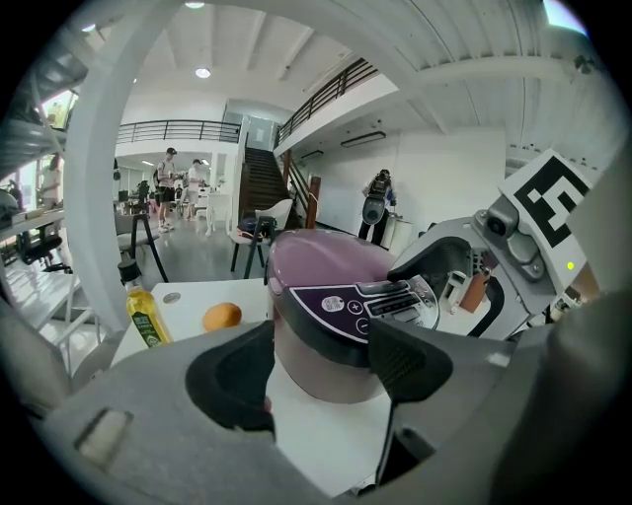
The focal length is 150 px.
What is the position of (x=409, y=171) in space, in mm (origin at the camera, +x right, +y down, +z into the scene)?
(1734, -1488, 2429)

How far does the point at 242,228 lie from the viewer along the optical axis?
1.200m

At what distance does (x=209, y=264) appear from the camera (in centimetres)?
150.2

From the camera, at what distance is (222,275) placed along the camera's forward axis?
1357 mm

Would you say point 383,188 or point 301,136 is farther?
point 301,136

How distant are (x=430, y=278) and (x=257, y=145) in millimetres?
6727

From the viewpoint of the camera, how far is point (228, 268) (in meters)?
1.496

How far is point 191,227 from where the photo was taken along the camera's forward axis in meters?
2.671

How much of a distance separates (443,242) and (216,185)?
6459mm

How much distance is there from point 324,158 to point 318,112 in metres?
2.086

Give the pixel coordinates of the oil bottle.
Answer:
(143, 314)

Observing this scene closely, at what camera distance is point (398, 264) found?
0.160 meters

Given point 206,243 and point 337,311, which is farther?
point 206,243

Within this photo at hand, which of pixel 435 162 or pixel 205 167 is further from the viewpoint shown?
pixel 205 167

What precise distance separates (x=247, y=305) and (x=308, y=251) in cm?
31.9

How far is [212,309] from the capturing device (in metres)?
0.294

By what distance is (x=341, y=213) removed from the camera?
4.195 meters

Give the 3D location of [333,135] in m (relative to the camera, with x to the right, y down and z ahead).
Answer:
(0.358, -2.883, 3.269)
